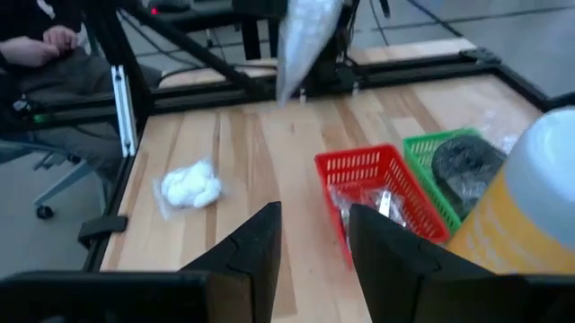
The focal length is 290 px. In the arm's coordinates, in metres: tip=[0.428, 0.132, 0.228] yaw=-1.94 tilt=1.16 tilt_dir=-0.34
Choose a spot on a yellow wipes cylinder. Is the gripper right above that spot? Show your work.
Yellow wipes cylinder: at (514, 237)
Going straight down, the gripper lands: below the picture
Gap right in the picture ≈ 0.124 m
Gap up in the picture ≈ 0.032 m
Picture right, in the arm's axes = (cos(yaw), sin(yaw)) = (cos(-1.94), sin(-1.94)) = (-0.361, -0.933)
Picture up, in the arm's axes = (-sin(yaw), cos(yaw)) = (0.933, -0.361)
Move = gap right * picture right + gap up * picture up = 0.124 * (-0.361, -0.933) + 0.032 * (0.933, -0.361) = (-0.015, -0.127) m
Goal = tip + move = (0.428, 0.132) + (-0.015, -0.127) = (0.413, 0.005) m
Distance to move = sqrt((-0.015)^2 + (-0.127)^2) = 0.128 m
Lined up (within 0.02 m)? 0.128 >= 0.02, so no
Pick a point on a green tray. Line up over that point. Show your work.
Green tray: at (420, 146)
Going straight down, the gripper lands: below the picture
Gap right in the picture ≈ 0.162 m
Gap up in the picture ≈ 0.248 m
Picture right, in the arm's axes = (cos(yaw), sin(yaw)) = (cos(-1.94), sin(-1.94)) = (-0.361, -0.933)
Picture up, in the arm's axes = (-sin(yaw), cos(yaw)) = (0.933, -0.361)
Move = gap right * picture right + gap up * picture up = 0.162 * (-0.361, -0.933) + 0.248 * (0.933, -0.361) = (0.173, -0.241) m
Goal = tip + move = (0.428, 0.132) + (0.173, -0.241) = (0.601, -0.109) m
Distance to move = sqrt(0.173^2 + (-0.241)^2) = 0.297 m
Lined up before the move (within 0.02 m)? 0.297 >= 0.02, so no
